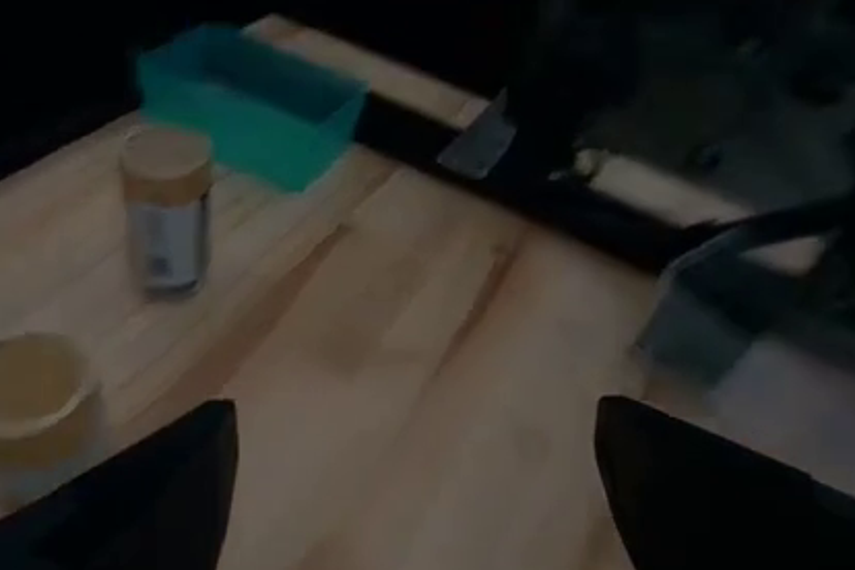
What's the grasp width for the tan-lidded jar @ (164, 151)? Roughly is fine. Reply in plain English. I'd say 0.05 meters.
length the tan-lidded jar @ (164, 151) please
Roughly is fine. Reply in plain English. It measures roughly 0.12 meters.
Estimate how far from the lens the tan-lidded jar @ (164, 151) is. Roughly is fine. Reply in plain English. Around 0.43 meters.
